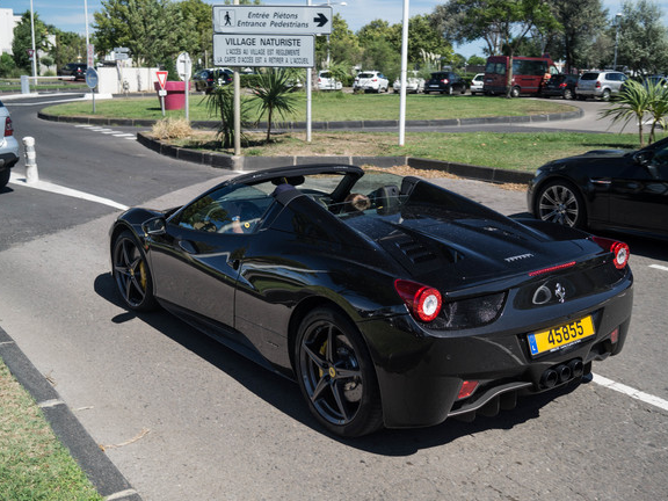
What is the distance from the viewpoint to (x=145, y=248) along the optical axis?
18.3 feet

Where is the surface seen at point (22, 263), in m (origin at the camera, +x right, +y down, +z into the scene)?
(-3.30, 0.14, 7.70)

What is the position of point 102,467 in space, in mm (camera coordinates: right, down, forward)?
(-1110, 1043, 3477)

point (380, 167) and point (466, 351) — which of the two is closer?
point (466, 351)

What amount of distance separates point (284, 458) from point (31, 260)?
524cm

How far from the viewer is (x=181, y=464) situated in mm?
3616

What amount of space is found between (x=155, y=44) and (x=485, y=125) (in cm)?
4564

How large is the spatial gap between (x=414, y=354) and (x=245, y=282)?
4.60 ft

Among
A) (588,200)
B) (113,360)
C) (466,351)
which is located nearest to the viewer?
(466,351)

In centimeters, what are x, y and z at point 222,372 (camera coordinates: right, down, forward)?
(-74, 81, 480)

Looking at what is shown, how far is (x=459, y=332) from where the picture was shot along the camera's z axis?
3.39m

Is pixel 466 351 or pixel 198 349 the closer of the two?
pixel 466 351

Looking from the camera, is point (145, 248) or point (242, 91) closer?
point (145, 248)

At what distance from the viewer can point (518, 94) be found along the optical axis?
4514 centimetres

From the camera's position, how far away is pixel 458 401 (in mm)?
3496

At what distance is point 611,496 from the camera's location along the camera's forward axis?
3.26 m

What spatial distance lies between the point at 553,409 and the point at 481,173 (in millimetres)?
9148

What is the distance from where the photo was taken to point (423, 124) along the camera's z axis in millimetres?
24400

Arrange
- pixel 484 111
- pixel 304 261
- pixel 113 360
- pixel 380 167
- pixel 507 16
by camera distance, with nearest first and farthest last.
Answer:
pixel 304 261, pixel 113 360, pixel 380 167, pixel 484 111, pixel 507 16

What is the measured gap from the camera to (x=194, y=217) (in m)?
5.14

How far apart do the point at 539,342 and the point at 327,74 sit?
53.4 meters

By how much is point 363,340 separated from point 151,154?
1449cm

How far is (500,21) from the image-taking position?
132ft
